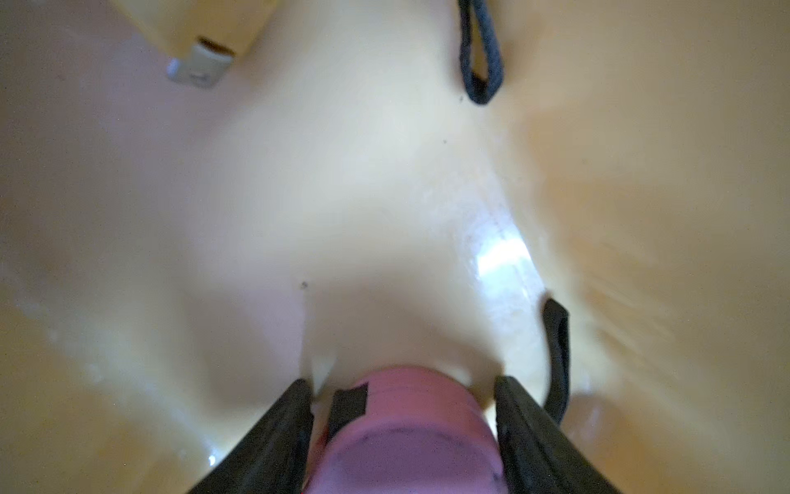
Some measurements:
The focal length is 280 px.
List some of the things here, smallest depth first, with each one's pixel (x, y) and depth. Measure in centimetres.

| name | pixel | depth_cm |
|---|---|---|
| black strap loop | [479, 91] | 6.6 |
| black strap loop | [555, 316] | 8.7 |

